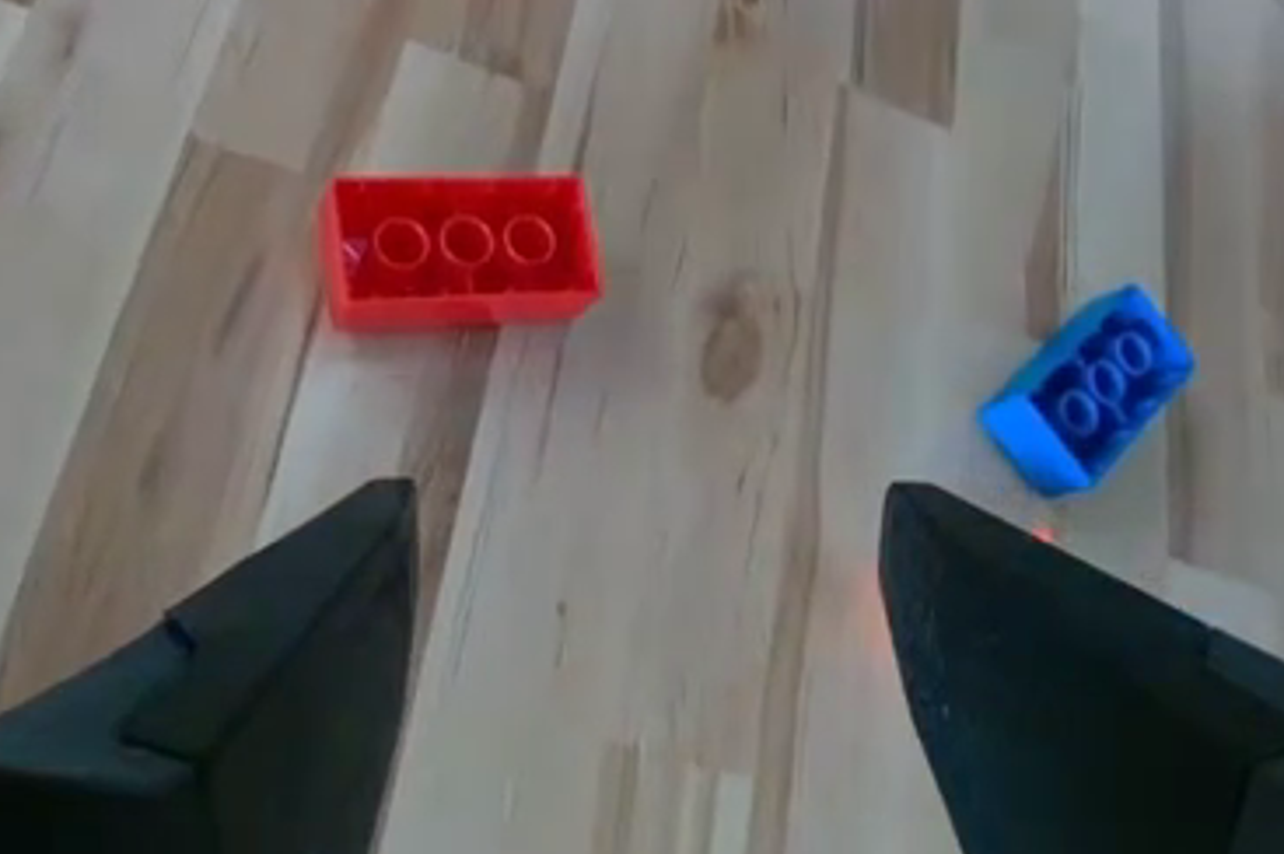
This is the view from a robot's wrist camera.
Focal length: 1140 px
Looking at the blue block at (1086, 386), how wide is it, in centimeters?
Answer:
approximately 3.8 cm
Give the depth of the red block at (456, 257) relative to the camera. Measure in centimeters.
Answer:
approximately 27.1 cm
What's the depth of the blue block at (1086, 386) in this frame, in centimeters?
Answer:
approximately 33.0 cm
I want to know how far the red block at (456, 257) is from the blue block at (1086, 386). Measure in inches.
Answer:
approximately 7.5 in
